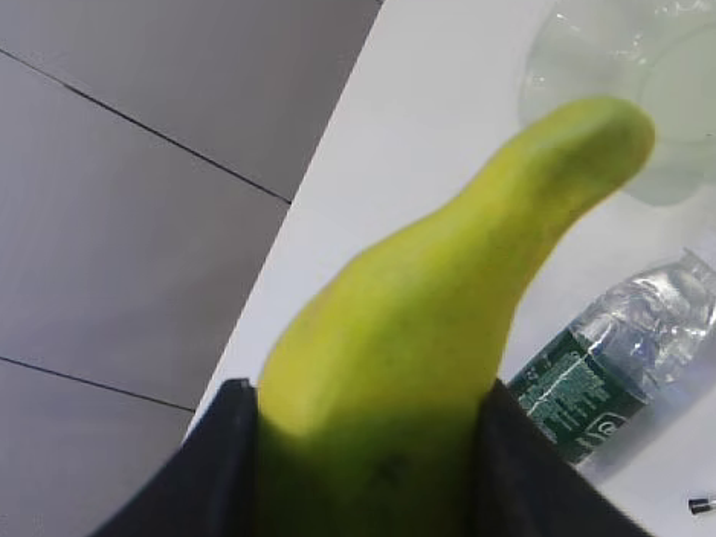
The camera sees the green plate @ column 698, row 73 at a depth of 50.4 cm.
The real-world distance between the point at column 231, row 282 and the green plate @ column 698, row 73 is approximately 94.8 cm.
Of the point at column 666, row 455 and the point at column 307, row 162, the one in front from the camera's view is the point at column 666, row 455.
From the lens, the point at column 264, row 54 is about 122.4 cm away.
